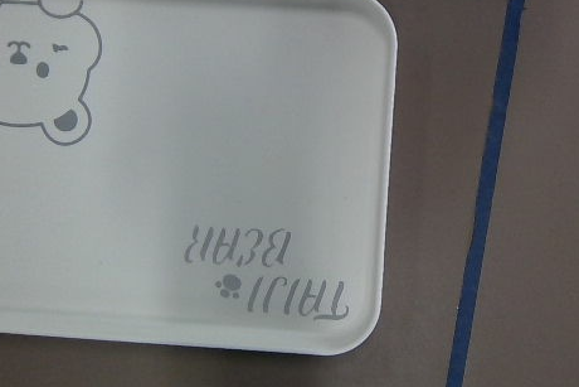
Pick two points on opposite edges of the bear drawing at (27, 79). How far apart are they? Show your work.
Actual size ≈ 7.8 cm
Edge pixels: (25, 126), (31, 0)
Apparent size = sqrt((31 - 25)^2 + (126 - 0)^2) = 126 px
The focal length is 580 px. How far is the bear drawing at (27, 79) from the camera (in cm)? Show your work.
Distance = focal length * actual size / apparent size = 580 * 7.8 / 126 = 35.9 cm
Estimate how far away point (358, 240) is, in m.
0.366
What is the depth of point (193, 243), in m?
0.367
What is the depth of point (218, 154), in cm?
36.4
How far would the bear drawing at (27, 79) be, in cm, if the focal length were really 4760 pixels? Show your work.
Distance = focal length * actual size / apparent size = 4760 * 7.8 / 126 = 294.7 cm
